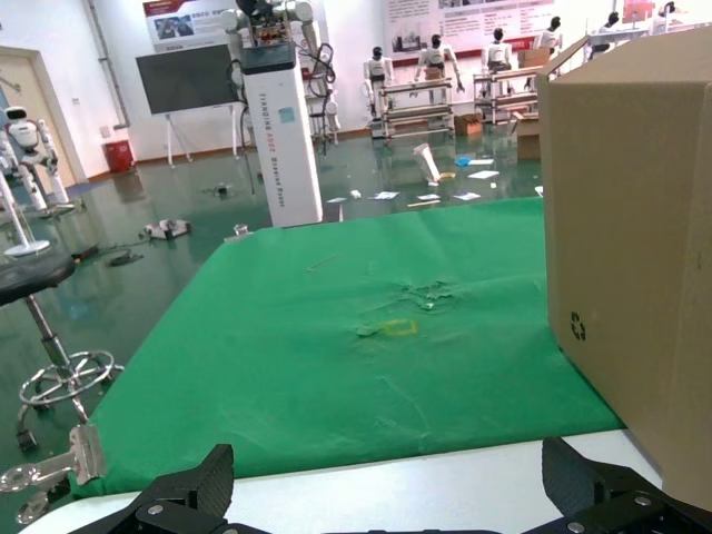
If you measured straight from pixel (408, 107) to the green cloth @ (334, 367) with a ruler, what would you get?
A string stretched from pixel (408, 107) to the green cloth @ (334, 367) would measure 503 cm.
camera to the green cloth @ (334, 367) distance pls
The camera sees the green cloth @ (334, 367) at a depth of 41 cm.
Which is the more distant of pixel (211, 216) and pixel (408, 107)?
From the camera's viewpoint, the farther of pixel (211, 216) and pixel (408, 107) is pixel (408, 107).
